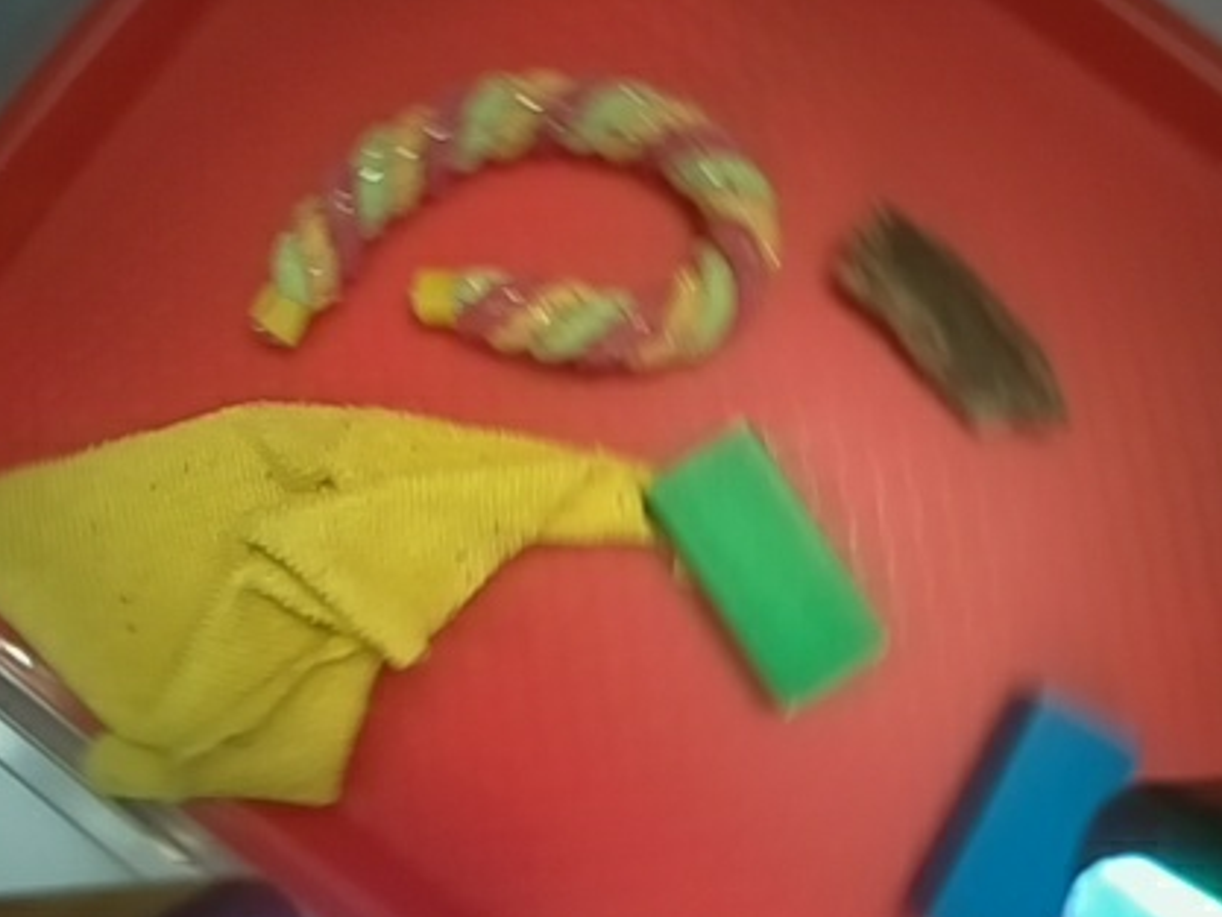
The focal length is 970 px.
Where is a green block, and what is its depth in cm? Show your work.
Location: (775, 581)
Opposite edges: (692, 455), (840, 680)
Size in the image = √((840 − 692)² + (680 − 455)²) = 269 px
Actual size ≈ 5.9 cm
Distance from the camera = focal length × actual size ÷ size in the image = 970 × 5.9 ÷ 269 = 21.3 cm
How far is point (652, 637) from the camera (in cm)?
22.1
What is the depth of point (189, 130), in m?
0.227
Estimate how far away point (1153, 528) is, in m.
0.232
